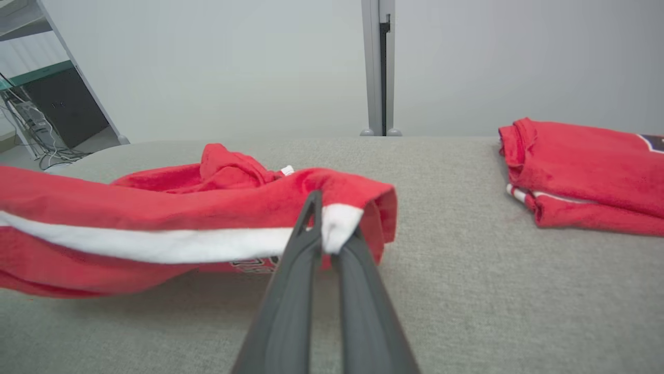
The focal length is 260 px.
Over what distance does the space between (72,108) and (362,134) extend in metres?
2.19

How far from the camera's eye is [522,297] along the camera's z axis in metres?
0.16

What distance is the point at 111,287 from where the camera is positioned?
148 mm

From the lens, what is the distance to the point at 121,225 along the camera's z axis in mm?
126

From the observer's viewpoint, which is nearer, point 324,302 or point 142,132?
point 324,302

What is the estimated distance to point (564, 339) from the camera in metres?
0.14

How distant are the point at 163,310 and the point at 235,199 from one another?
137 millimetres

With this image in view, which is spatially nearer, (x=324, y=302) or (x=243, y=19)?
(x=324, y=302)

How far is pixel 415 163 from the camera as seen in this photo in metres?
0.30

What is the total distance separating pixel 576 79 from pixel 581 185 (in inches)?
18.52

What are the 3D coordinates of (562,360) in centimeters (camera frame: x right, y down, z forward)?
(12.5, 9.6, 12.9)

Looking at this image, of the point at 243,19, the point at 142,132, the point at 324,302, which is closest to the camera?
the point at 324,302

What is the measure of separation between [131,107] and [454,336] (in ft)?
3.71

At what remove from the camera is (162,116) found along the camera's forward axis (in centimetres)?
86.7

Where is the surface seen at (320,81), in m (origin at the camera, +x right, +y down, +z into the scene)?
(-0.026, -0.260, 0.648)

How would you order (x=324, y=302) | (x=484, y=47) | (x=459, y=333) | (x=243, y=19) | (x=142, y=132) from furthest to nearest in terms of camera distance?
(x=142, y=132), (x=243, y=19), (x=484, y=47), (x=324, y=302), (x=459, y=333)

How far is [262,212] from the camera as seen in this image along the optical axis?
4.62 inches

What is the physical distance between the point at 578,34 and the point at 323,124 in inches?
22.38

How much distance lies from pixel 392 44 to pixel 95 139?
88.31 inches

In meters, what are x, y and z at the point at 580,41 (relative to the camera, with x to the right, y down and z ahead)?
(0.481, -0.272, 0.464)

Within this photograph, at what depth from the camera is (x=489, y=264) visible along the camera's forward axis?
18.0 centimetres

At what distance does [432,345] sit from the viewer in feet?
0.47

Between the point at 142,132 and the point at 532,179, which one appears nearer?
the point at 532,179
